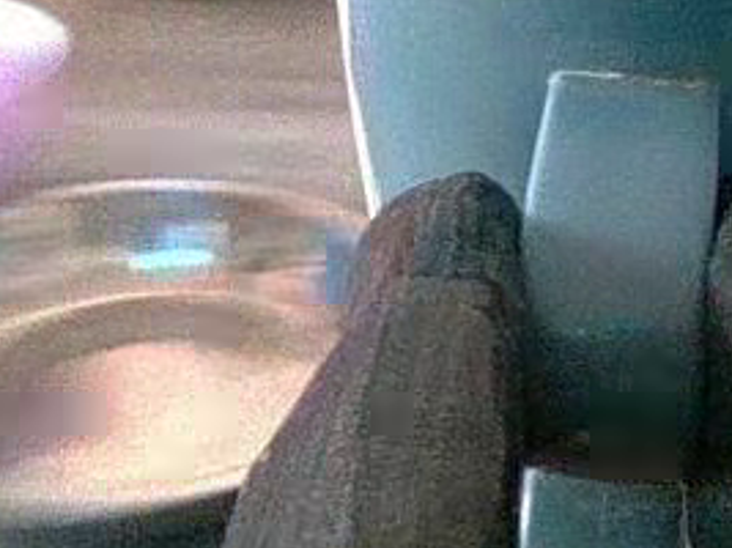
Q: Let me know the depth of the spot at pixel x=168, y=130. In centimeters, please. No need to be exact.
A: 44 centimeters
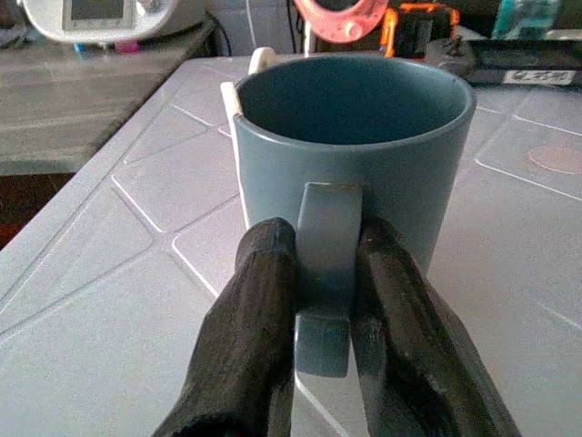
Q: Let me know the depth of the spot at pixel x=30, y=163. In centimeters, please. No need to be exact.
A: 32 centimeters
